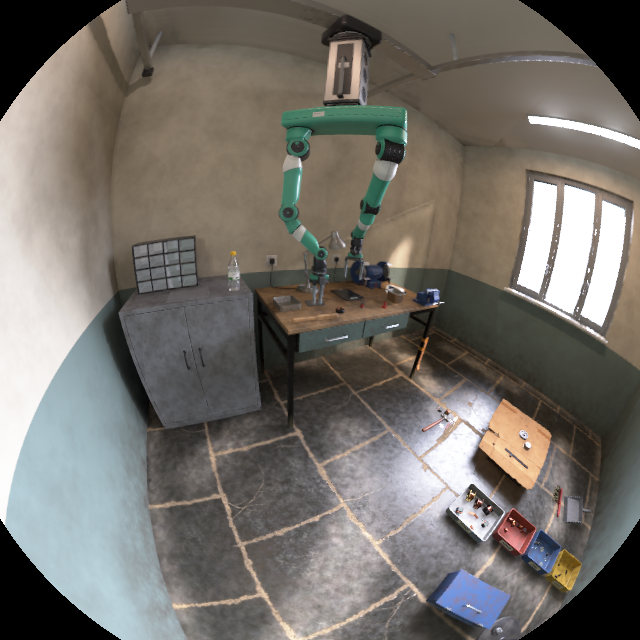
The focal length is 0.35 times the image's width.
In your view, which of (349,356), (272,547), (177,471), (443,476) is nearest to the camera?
(272,547)

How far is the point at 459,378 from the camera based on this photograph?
6.657 ft

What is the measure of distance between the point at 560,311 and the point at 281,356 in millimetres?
3124

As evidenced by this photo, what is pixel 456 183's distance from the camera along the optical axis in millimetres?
2220

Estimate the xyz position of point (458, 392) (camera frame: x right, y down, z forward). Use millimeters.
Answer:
(1335, 699, 1831)

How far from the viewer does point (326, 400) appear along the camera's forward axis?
67.65 inches

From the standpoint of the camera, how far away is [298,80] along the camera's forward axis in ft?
3.323

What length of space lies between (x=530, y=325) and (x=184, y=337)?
3279mm

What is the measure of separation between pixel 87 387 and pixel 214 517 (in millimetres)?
890

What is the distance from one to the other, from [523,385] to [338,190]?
9.617ft

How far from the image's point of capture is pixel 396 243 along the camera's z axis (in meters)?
2.132

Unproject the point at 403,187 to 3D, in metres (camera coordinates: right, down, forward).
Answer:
(0.827, -1.312, 1.879)

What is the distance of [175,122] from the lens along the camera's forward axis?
0.834m

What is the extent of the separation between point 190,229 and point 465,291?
3145mm

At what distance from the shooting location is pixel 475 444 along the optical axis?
1267mm

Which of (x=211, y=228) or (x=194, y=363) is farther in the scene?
(x=211, y=228)

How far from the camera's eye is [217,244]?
4.486 ft

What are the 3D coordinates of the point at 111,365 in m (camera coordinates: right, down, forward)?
(-1.174, 0.256, 0.877)

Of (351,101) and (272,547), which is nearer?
(351,101)

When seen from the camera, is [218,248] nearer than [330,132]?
No

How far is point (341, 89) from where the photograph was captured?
0.555 m

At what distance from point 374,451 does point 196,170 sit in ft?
7.081

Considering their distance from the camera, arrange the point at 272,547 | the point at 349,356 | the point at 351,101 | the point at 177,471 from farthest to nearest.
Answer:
the point at 349,356 → the point at 177,471 → the point at 272,547 → the point at 351,101
